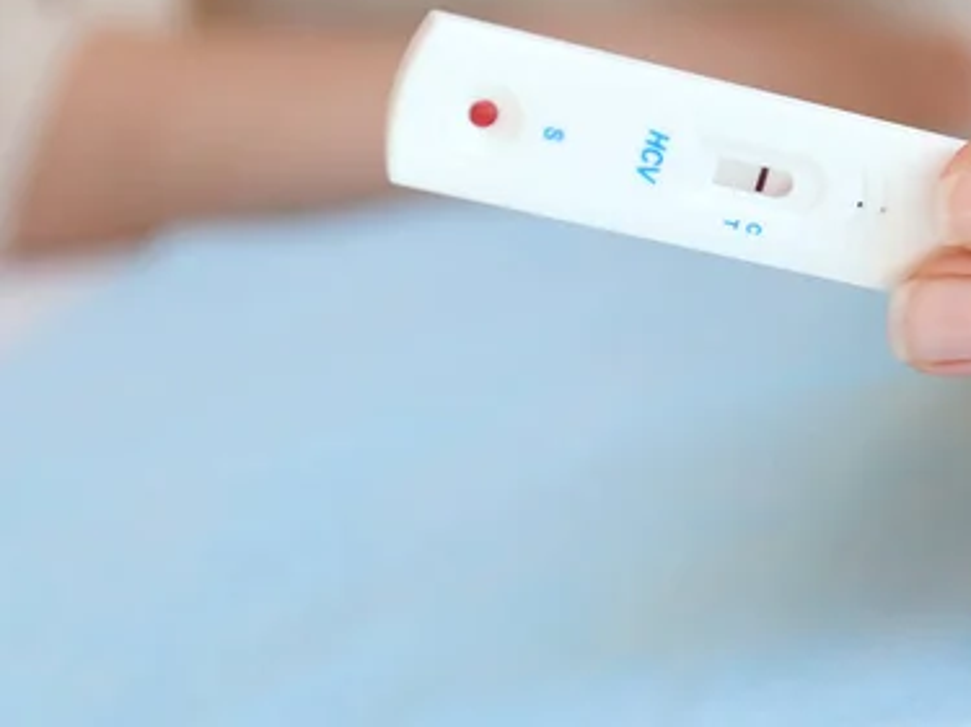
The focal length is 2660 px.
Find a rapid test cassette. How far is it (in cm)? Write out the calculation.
Position in the image: (664, 153)
Endpoints: (394, 91), (933, 216)
Size in pixels = sqrt((933 - 394)**2 + (216 - 91)**2) = 553 px
Physical size ~ 5.9 cm
Distance = focal length * physical size / size in pixels = 2660 * 5.9 / 553 = 28.4 cm
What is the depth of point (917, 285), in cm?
29.1
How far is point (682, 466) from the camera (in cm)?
36.0
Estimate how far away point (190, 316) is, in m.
0.418
